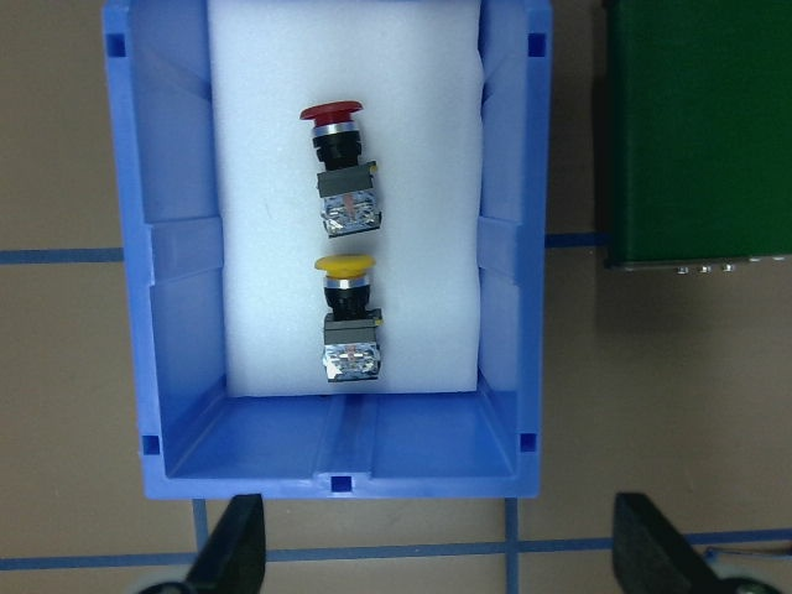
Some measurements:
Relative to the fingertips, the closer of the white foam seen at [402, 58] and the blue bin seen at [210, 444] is the blue bin.
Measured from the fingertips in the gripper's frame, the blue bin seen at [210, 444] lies 123 mm to the left, 46 mm down and 168 mm forward.
